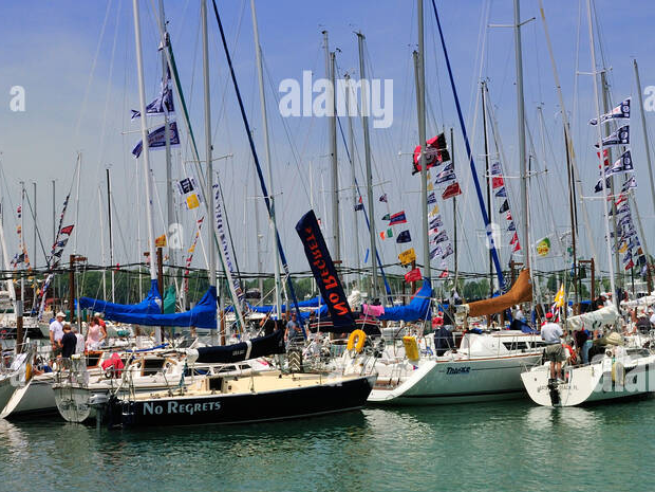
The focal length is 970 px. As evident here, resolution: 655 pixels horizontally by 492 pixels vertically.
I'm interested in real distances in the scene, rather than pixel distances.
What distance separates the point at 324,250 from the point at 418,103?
29.3 ft

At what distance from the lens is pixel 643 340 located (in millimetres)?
45221

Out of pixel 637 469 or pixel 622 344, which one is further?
pixel 622 344

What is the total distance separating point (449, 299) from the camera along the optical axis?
53285mm

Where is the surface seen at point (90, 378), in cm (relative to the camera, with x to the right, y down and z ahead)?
(-780, 430, 3254)

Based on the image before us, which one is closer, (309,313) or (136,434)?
(136,434)

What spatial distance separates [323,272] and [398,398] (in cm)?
523

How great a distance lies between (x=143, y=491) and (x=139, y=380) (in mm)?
10154

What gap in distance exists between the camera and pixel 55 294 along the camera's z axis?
7727 centimetres

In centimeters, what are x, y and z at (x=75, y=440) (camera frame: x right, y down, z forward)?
(-736, 563, 2911)

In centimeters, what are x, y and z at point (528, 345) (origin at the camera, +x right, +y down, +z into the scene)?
(752, 367, 3671)

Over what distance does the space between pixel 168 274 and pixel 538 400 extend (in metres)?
31.1

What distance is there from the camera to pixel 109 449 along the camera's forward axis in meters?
27.6

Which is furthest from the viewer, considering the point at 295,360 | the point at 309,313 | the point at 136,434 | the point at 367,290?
the point at 367,290

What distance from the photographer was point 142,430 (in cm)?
2967

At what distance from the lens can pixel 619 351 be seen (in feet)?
122

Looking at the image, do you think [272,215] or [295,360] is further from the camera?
[272,215]

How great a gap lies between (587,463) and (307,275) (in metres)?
23.7

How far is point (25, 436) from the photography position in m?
29.8

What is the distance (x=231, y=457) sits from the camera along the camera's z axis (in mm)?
26161

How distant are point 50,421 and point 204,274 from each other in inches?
622

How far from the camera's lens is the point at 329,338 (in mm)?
43595

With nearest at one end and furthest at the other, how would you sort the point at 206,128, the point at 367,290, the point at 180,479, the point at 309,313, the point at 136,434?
the point at 180,479, the point at 136,434, the point at 206,128, the point at 309,313, the point at 367,290
